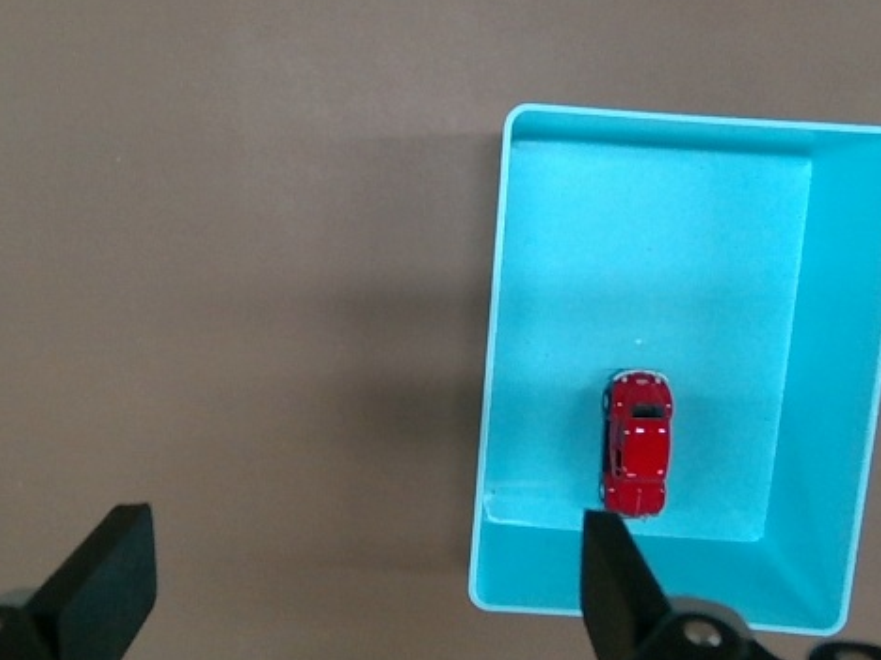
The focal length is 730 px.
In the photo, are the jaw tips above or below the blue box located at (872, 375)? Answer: below
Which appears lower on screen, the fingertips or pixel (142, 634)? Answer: pixel (142, 634)
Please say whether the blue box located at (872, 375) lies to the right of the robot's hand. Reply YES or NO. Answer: YES
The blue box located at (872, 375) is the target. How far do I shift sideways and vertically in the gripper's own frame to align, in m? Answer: right: 0.285 metres, then down: 0.039 metres
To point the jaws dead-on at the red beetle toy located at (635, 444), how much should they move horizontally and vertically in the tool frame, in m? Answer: right: 0.157 metres, then down: 0.099 metres
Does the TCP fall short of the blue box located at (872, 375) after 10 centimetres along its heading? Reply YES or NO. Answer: YES
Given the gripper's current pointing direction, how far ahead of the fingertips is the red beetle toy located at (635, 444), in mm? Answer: 316 millimetres
